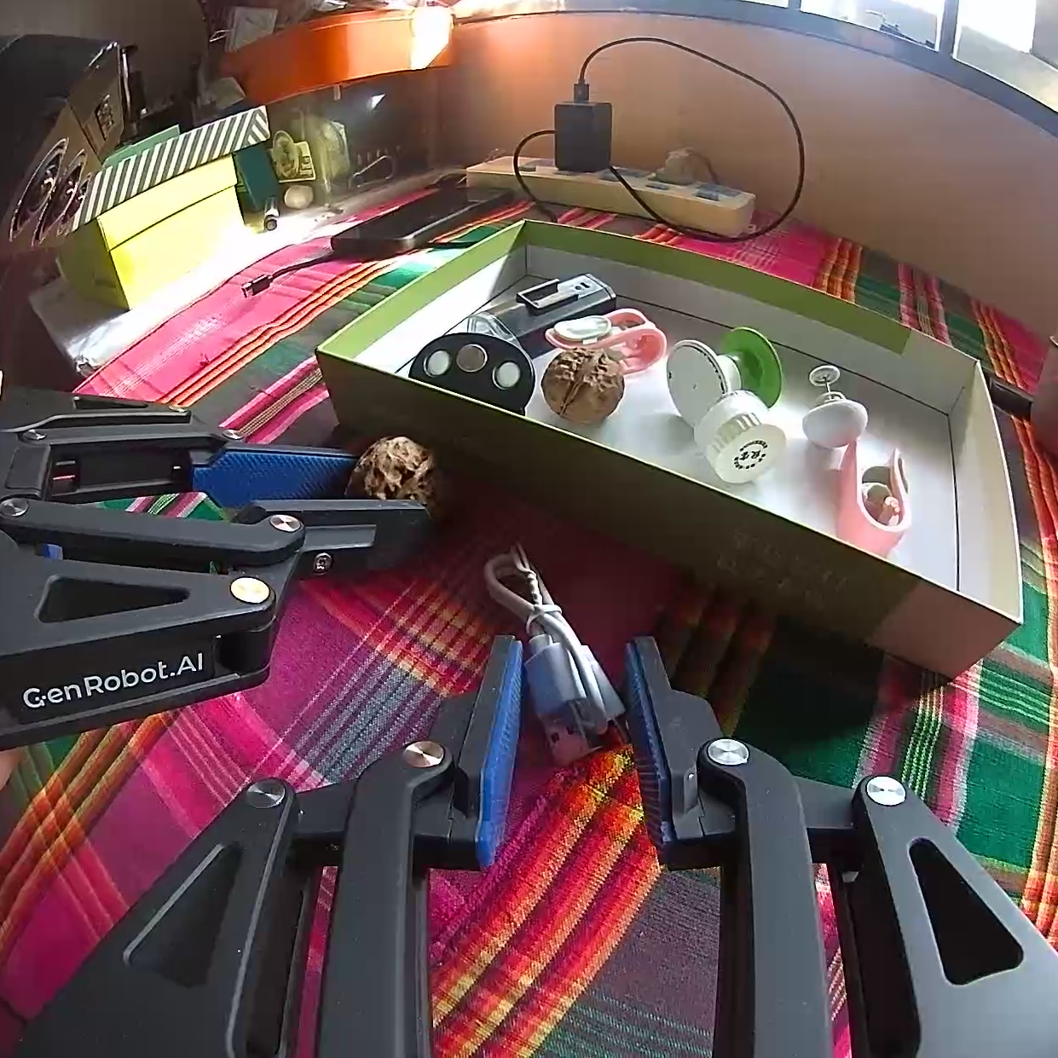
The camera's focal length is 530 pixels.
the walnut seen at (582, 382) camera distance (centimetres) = 17.3
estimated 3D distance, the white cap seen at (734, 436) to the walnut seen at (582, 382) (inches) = 2.1
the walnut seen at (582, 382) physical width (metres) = 0.028
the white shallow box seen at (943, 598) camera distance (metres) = 0.105
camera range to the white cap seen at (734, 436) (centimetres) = 15.4
